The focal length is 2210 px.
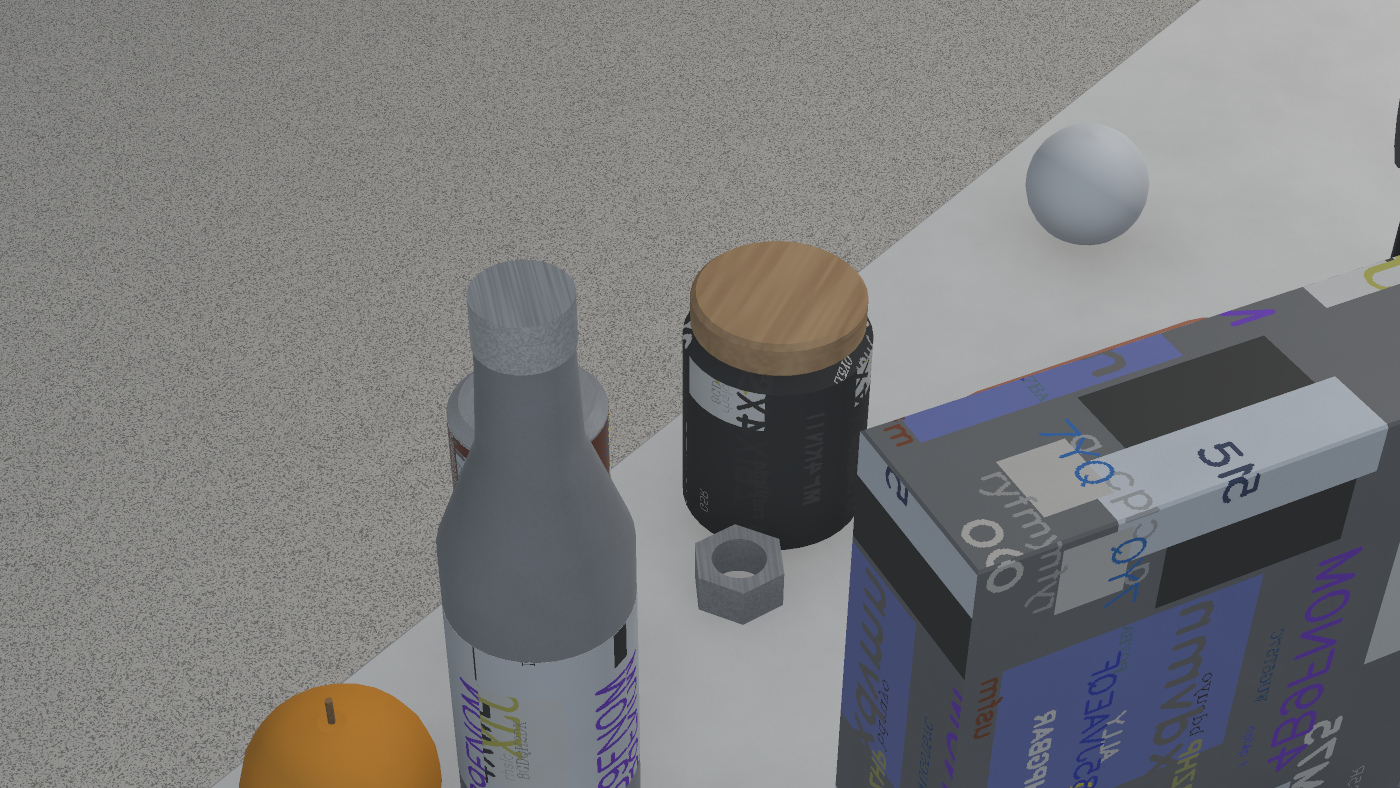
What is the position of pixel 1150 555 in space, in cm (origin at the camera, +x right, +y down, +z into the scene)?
(11.5, 4.1, 56.4)

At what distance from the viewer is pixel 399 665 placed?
81.0cm

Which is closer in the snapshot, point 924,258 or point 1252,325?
point 1252,325

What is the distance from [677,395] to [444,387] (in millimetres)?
197

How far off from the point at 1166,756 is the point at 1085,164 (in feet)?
1.312

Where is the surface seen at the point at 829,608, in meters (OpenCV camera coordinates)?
(0.049, 0.081, 0.833)

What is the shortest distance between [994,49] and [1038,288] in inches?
52.77

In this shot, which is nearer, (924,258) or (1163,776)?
(1163,776)

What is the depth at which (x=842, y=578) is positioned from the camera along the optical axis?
0.845 metres

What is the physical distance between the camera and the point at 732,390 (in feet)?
2.630

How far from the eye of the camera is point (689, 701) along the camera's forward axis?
0.797 metres

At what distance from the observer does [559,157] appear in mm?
2126

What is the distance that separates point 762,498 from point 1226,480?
29.2 cm

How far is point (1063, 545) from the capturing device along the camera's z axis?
0.545 metres

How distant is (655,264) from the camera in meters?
1.997

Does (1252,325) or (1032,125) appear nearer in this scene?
(1252,325)

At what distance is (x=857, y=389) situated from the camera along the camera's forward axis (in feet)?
2.674
